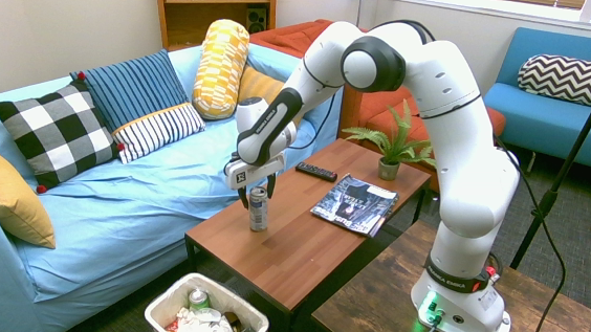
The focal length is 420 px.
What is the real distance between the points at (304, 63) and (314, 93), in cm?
6.9
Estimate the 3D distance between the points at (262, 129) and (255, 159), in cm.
8.7
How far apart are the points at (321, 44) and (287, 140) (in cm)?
29.6
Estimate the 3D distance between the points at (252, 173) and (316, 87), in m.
0.399
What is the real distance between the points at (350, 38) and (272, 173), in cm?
54.9
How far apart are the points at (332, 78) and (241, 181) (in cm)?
45.6
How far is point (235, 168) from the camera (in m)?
1.189
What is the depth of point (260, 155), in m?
1.034
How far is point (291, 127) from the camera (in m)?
1.104
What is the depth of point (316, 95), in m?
0.924
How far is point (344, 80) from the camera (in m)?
0.897
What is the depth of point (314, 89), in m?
0.915
